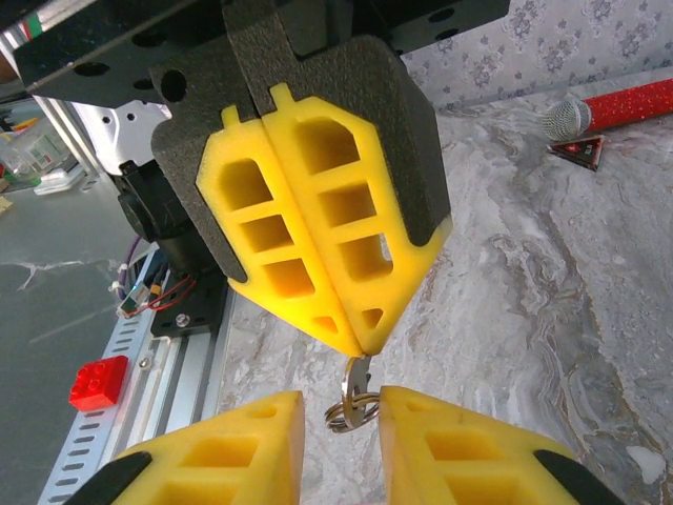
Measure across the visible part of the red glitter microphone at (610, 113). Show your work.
Actual span: about 4.0 cm
Opposite edges: (605, 94), (614, 126)
Apparent span = sqrt((614 - 605)^2 + (126 - 94)^2) = 33 px
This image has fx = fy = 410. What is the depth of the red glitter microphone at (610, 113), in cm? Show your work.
Distance = focal length * actual span / apparent span = 410 * 4.0 / 33 = 49.7 cm
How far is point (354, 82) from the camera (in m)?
0.069
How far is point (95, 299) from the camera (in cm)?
46.7
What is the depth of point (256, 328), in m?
0.389
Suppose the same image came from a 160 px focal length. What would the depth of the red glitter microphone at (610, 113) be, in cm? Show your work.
Distance = focal length * actual span / apparent span = 160 * 4.0 / 33 = 19.4 cm
